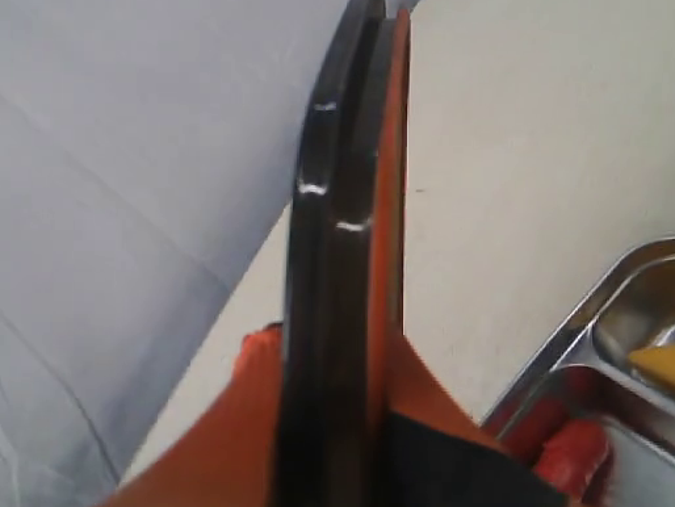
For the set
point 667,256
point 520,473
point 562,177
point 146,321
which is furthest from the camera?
point 146,321

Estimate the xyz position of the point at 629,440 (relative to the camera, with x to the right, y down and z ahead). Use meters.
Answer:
(0.168, 0.107, 0.390)

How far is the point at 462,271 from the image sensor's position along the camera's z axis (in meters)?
0.54

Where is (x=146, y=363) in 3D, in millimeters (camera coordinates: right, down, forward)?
(-201, 115, 691)

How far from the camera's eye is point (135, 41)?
63.3 centimetres

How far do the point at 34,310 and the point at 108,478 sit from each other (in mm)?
193

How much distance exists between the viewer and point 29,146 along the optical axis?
0.58m

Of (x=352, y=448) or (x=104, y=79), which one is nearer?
(x=352, y=448)

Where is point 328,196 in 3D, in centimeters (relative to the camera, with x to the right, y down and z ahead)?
(-0.1, -0.7, 7.9)

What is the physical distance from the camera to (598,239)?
0.48 metres

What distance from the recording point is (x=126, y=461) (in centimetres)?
68.8

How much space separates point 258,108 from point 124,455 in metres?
0.40

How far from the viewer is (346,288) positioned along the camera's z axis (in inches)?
3.09

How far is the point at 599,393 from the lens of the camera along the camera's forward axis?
1.276 feet

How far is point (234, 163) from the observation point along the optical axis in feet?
2.41

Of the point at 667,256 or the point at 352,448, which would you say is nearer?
the point at 352,448

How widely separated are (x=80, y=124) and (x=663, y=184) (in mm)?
508

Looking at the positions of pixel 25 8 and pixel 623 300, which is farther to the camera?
pixel 25 8

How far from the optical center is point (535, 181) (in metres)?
0.55

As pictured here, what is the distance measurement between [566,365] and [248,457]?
340 millimetres

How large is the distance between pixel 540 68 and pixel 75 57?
1.491 feet

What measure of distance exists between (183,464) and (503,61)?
688 millimetres

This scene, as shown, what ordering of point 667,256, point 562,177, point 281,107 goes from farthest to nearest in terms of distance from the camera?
1. point 281,107
2. point 562,177
3. point 667,256
